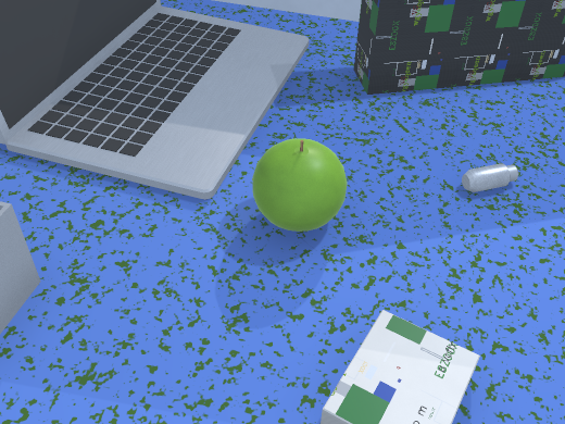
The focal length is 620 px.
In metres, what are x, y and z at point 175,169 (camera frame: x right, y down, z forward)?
(-0.097, -0.040, 0.575)

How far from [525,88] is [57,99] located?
0.52 metres

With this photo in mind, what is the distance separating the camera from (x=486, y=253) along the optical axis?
52.2 centimetres

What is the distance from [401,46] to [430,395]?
39.7 centimetres

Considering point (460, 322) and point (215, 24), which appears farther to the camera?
point (215, 24)

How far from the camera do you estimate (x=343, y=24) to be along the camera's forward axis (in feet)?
2.67

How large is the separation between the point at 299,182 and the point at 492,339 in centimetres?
19.1

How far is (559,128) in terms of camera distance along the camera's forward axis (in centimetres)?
65.6

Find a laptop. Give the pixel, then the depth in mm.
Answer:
(95,36), 691 mm

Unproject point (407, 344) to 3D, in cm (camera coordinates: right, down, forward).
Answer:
(8.7, 9.1, 42.4)

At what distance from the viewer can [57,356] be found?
17.67 inches

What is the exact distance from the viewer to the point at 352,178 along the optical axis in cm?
58.9

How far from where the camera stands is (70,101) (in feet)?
2.12

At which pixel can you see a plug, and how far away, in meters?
(489, 177), 0.565 meters

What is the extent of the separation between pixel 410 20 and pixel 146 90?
28.8 centimetres

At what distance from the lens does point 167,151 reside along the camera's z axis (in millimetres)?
593

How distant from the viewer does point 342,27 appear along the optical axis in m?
0.81
